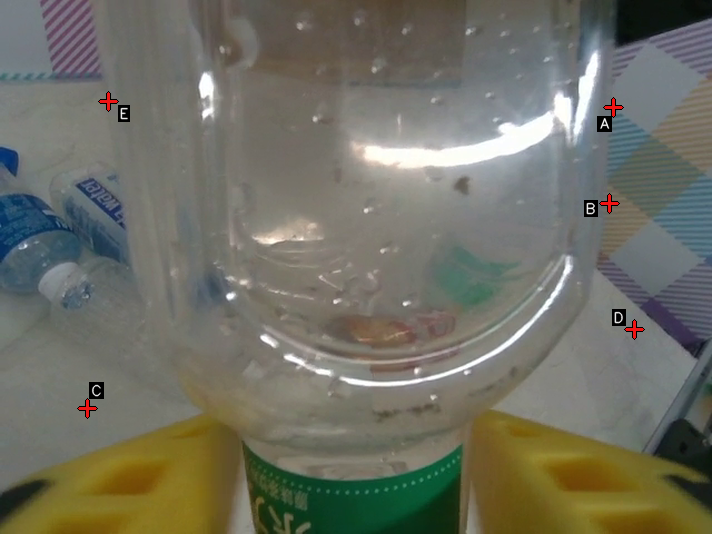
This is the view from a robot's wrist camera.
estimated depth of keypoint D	59 centimeters.
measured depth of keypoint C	31 centimeters.
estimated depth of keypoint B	68 centimeters.
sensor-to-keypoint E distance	51 centimeters.
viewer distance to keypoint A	64 centimeters.
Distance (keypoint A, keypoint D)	33 centimeters.
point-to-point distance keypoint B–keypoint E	72 centimeters.
